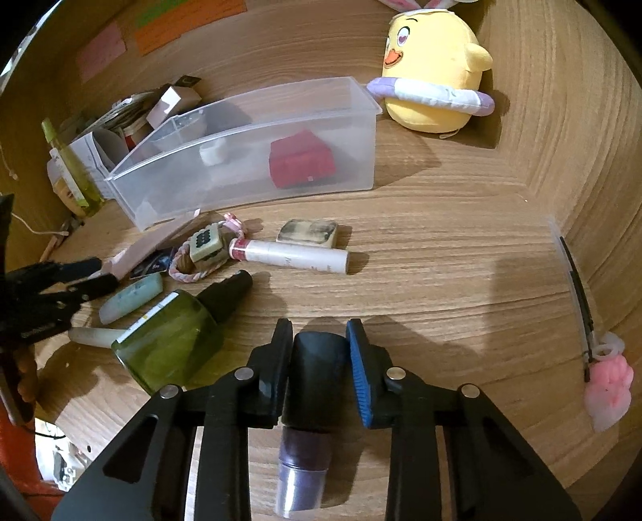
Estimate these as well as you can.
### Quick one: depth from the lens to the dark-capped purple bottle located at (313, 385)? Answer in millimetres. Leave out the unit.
92

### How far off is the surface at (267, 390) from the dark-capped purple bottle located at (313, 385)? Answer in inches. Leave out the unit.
1.1

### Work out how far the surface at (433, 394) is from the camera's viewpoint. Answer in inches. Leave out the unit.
2.7

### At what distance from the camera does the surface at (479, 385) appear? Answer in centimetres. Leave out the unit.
9.8

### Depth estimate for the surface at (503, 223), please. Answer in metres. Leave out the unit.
0.161

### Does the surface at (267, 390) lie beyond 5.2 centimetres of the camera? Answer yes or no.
Yes.

